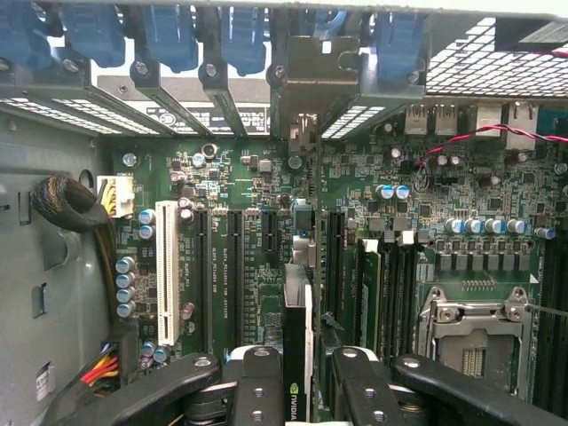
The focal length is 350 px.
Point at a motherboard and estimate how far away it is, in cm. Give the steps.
Position in the image: (419, 244)
Endpoints: (117, 235), (543, 256)
Apparent span = sqrt((543 - 117)^2 + (256 - 235)^2) = 427 px
Physical span: about 27.3 cm
Depth = focal length * physical span / apparent span = 350 * 27.3 / 427 = 22.4 cm
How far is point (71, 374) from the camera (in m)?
0.181
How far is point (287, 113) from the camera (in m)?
0.134
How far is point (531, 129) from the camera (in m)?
0.189
